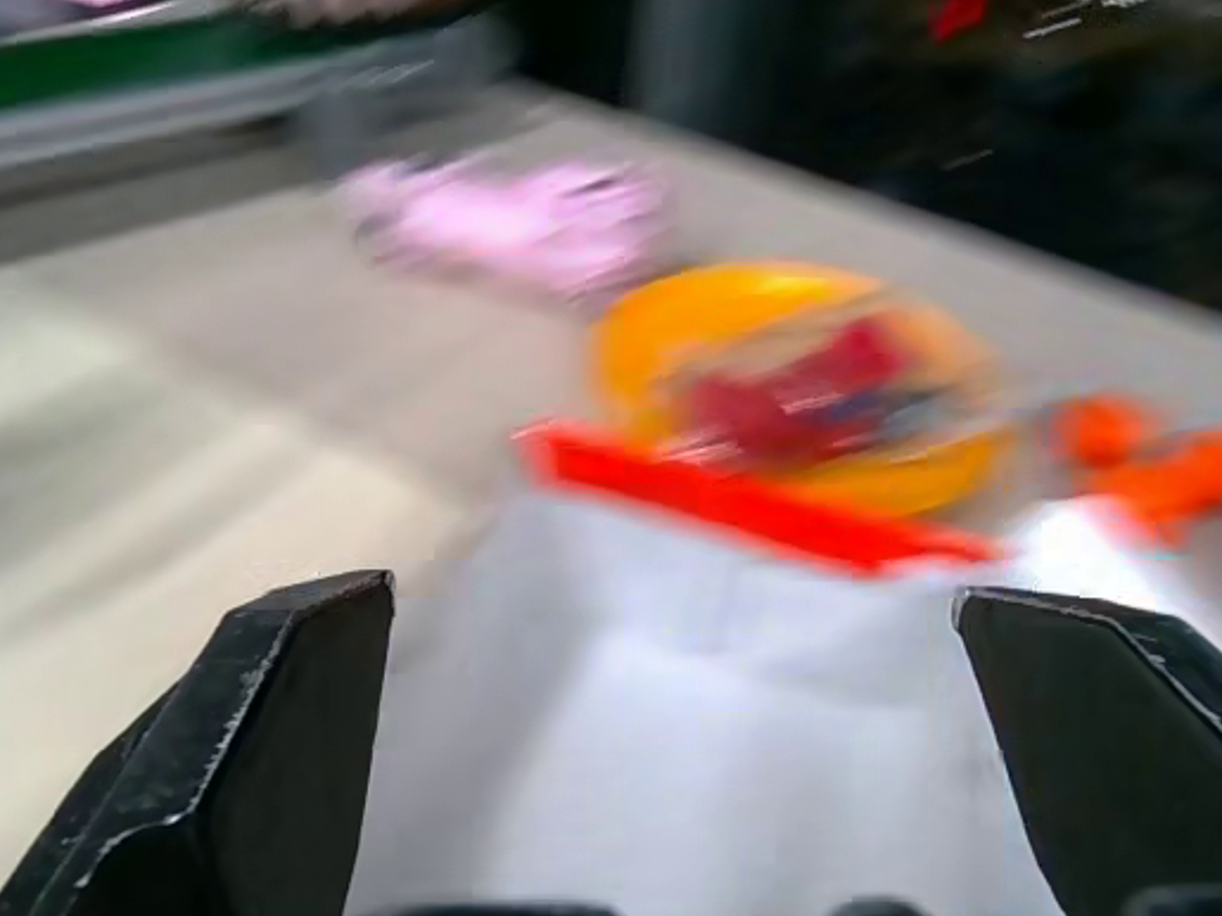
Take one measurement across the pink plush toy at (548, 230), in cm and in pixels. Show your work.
True size ≈ 17.6 cm
Endpoints: (362, 223), (668, 235)
Size in the image = √((668 − 362)² + (235 − 223)²) = 306 px
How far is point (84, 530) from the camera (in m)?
0.350
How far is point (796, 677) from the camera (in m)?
0.294
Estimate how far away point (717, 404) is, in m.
0.387
